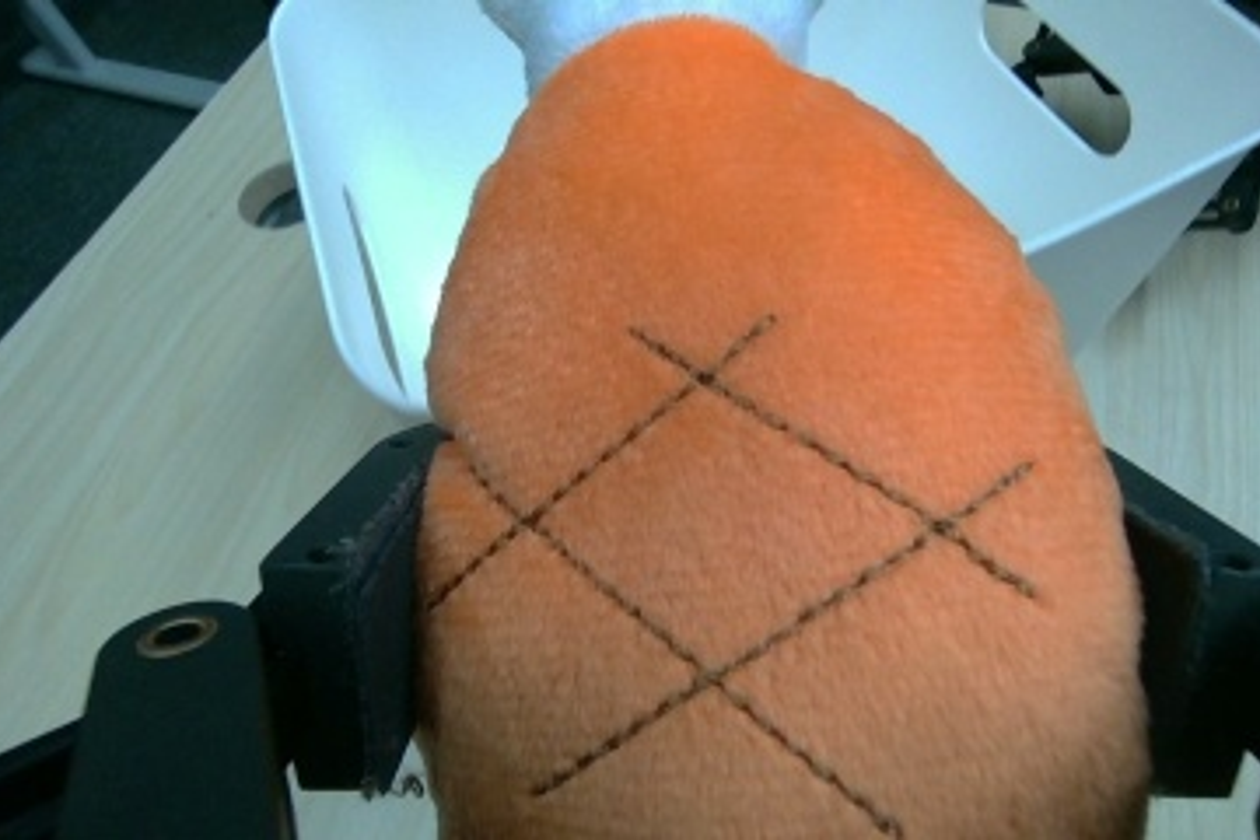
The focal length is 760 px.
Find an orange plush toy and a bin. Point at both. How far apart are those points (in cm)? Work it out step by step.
Orange plush toy: pixel (764, 526), depth ≈ 6.3 cm
Bin: pixel (358, 159), depth ≈ 27.2 cm
Offset across the image ≈ 15.7 cm
Depth offset = 27.2 − 6.3 = 20.9 cm
Total distance = √(offset across the image² + depth offset²) = √(15.7² + 20.9²) = 26.1 cm
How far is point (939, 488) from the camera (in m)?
0.062
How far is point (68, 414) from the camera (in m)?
0.333
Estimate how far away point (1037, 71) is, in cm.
36.8
